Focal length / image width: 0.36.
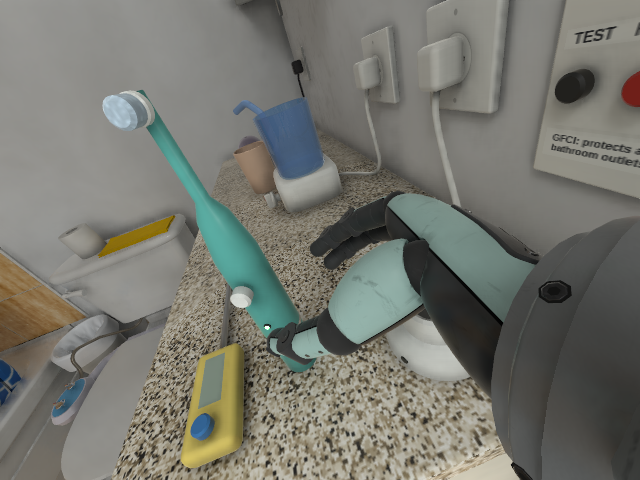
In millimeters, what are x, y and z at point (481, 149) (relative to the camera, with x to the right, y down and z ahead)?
(155, -87, 239)

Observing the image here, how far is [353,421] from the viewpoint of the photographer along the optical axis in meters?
0.166

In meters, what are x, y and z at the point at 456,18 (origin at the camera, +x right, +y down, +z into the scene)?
(0.110, -0.179, 0.201)

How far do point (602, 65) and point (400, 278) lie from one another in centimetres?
17.2

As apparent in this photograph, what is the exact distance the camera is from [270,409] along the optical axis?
0.615 ft

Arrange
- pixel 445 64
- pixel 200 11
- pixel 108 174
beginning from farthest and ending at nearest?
pixel 108 174
pixel 200 11
pixel 445 64

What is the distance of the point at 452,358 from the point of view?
0.538ft

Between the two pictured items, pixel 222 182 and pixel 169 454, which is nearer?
pixel 169 454

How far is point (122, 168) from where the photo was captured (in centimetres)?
91.5

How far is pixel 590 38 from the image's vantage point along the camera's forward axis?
0.430 ft

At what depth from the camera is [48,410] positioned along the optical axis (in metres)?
0.993

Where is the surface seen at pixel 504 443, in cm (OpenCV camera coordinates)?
(3.4, 3.8, 4.6)

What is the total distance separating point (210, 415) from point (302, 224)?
269 millimetres

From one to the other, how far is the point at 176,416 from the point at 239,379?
63 mm

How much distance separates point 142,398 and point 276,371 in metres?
0.132

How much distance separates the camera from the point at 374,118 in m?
0.438

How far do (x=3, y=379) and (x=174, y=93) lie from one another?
1252 millimetres

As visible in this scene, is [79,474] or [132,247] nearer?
[79,474]

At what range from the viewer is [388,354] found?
194 mm

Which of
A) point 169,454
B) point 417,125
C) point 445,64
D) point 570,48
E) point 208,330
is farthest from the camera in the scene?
point 417,125

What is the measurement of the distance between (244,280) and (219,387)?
4.28 inches

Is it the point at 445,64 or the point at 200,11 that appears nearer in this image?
the point at 445,64

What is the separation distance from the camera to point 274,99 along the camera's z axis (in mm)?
918
